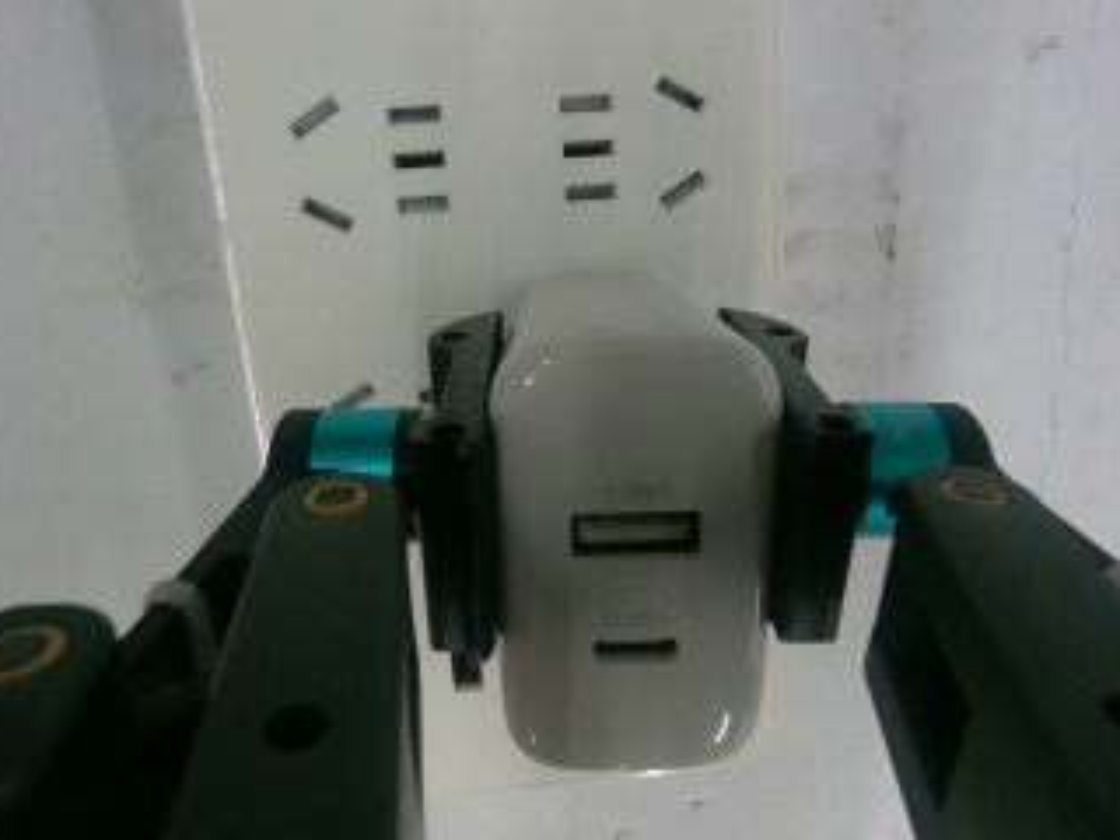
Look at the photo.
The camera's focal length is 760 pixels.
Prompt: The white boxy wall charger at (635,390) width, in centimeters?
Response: I'd estimate 3.0 centimeters.

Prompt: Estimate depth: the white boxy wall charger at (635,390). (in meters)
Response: It's roughly 0.079 meters from the lens.

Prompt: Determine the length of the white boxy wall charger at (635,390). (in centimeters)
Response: Maybe 6.0 centimeters.

